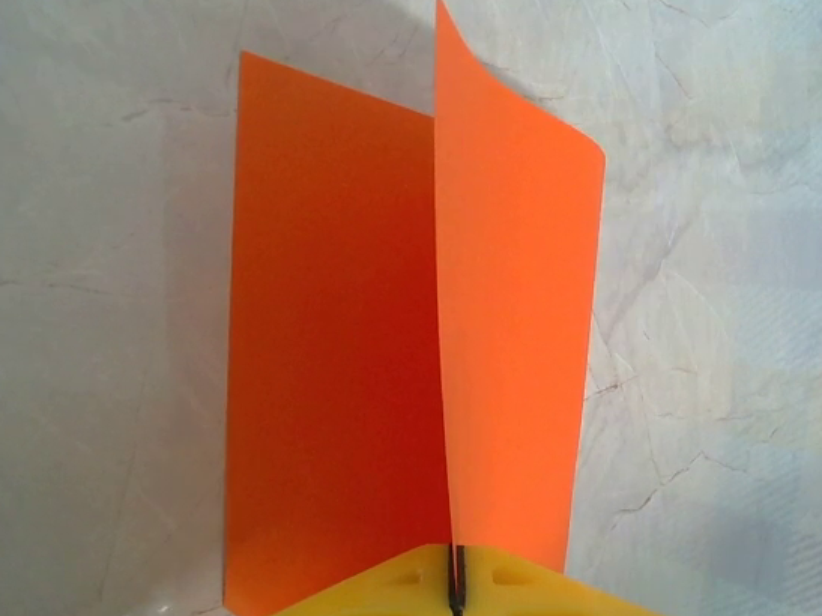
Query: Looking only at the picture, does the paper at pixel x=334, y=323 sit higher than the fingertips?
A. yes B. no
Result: A
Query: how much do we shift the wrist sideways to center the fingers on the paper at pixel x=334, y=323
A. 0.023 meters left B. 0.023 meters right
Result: A
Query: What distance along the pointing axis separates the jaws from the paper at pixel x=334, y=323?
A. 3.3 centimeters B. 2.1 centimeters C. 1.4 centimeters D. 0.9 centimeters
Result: A
